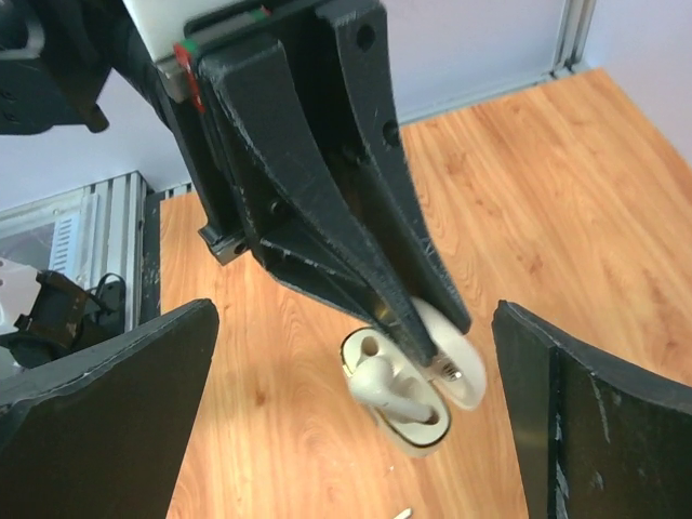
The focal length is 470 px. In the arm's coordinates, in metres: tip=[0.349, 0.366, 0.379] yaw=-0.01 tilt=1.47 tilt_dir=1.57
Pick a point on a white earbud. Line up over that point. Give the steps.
White earbud: pixel (385, 387)
Going straight down, the gripper lands at: (410, 482)
Gap right in the image: about 0.008 m, ignoring height (the point only appears left of the landing spot because of the viewpoint)
Gap up in the image: about -0.015 m, ignoring height (the point only appears above the landing spot because of the viewpoint)
Image right, in the arm's axes = (cos(yaw), sin(yaw)) = (cos(-0.01), sin(-0.01)) = (1.000, -0.010)
Image up, in the arm's axes = (-sin(yaw), cos(yaw)) = (0.010, 1.000)
Move = gap right * image right + gap up * image up = 0.008 * (1.000, -0.010) + (-0.015) * (0.010, 1.000) = (0.008, -0.015) m
Target = tip + move = (0.349, 0.366) + (0.008, -0.015) = (0.357, 0.351) m
Length of the move = sqrt(0.008^2 + (-0.015)^2) = 0.017 m
Lined up before the move (within 0.02 m)? 0.017 < 0.02, so yes
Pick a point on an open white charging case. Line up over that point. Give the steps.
Open white charging case: pixel (407, 416)
Going straight down, the gripper lands at: (410, 482)
Gap right in the image: about 0.015 m
Gap up in the image: about -0.025 m, ignoring height (the point only appears above the landing spot because of the viewpoint)
Image right, in the arm's axes = (cos(yaw), sin(yaw)) = (cos(-0.01), sin(-0.01)) = (1.000, -0.010)
Image up, in the arm's axes = (-sin(yaw), cos(yaw)) = (0.010, 1.000)
Move = gap right * image right + gap up * image up = 0.015 * (1.000, -0.010) + (-0.025) * (0.010, 1.000) = (0.015, -0.025) m
Target = tip + move = (0.349, 0.366) + (0.015, -0.025) = (0.364, 0.341) m
Length of the move = sqrt(0.015^2 + (-0.025)^2) = 0.029 m
Lined up before the move (within 0.02 m)? 0.029 >= 0.02, so no
